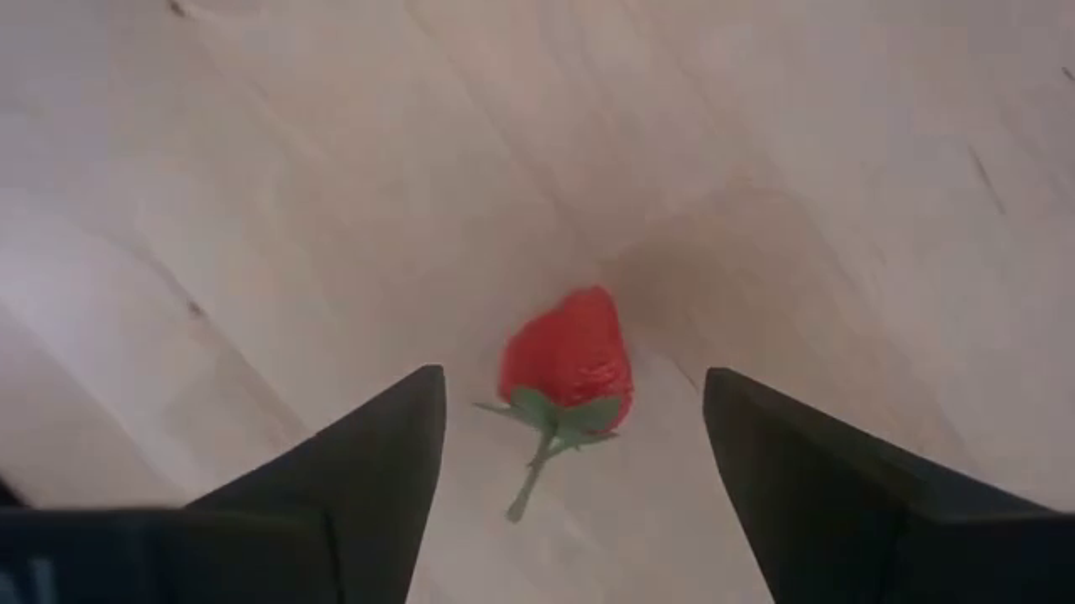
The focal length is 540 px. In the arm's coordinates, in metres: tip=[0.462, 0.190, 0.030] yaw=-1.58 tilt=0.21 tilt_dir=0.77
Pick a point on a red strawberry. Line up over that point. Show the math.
Red strawberry: pixel (568, 364)
Spot straight below the gripper: (590, 387)
Error right in the image ~ -0.005 m
Error up in the image ~ 0.004 m
Image right, in the arm's axes = (cos(yaw), sin(yaw)) = (cos(-1.58), sin(-1.58)) = (-0.009, -1.000)
Image up, in the arm's axes = (-sin(yaw), cos(yaw)) = (1.000, -0.009)
Move = error right * image right + error up * image up = -0.005 * (-0.009, -1.000) + 0.004 * (1.000, -0.009) = (0.004, 0.005) m
New position = tip + move = (0.462, 0.190) + (0.004, 0.005) = (0.466, 0.195) m
Distance to move = sqrt(0.004**2 + 0.005**2) = 0.006 m
Lined up to begin with (within 0.02 m)? 0.006 < 0.02, so yes
